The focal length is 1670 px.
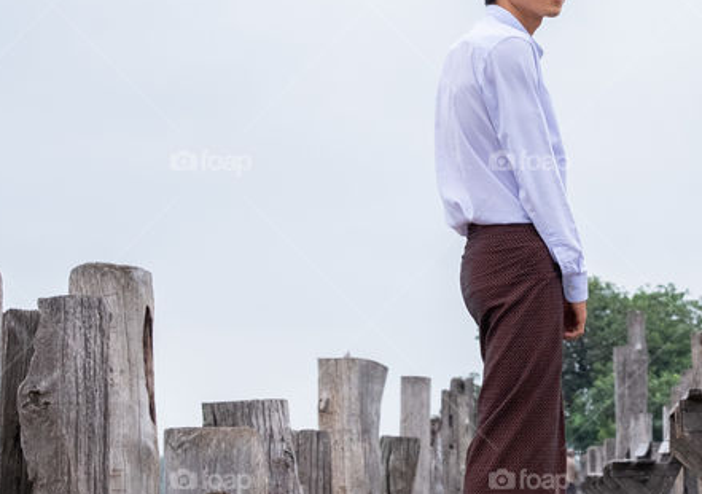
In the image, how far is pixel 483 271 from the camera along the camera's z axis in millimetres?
5294

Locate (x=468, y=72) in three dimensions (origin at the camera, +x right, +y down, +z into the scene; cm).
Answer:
(38, -56, 533)

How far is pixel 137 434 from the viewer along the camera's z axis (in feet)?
26.3

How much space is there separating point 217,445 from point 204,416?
3.51 feet

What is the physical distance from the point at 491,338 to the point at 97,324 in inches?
87.2

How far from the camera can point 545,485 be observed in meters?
5.11

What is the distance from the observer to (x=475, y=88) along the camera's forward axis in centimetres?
531

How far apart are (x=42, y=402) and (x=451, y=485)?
21787mm

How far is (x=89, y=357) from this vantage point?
22.5ft

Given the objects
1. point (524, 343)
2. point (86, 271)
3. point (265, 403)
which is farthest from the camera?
point (265, 403)

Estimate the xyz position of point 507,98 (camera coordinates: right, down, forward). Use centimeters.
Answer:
(49, -47, 523)

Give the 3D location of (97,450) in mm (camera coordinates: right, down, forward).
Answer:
(-1013, 816, 6862)

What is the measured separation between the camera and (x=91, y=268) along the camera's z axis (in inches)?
326

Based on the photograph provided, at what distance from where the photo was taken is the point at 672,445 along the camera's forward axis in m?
7.49

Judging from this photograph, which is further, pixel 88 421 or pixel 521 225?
pixel 88 421

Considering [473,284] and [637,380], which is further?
[637,380]

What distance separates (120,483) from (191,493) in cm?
117

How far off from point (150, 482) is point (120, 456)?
0.98ft

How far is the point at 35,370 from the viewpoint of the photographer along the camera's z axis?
6.80 metres

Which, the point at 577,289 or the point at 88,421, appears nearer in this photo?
the point at 577,289

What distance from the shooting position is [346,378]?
46.6 feet

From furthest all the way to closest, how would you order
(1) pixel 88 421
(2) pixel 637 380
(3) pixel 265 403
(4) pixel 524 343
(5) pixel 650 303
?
1. (5) pixel 650 303
2. (2) pixel 637 380
3. (3) pixel 265 403
4. (1) pixel 88 421
5. (4) pixel 524 343

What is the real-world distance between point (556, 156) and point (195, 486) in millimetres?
4189
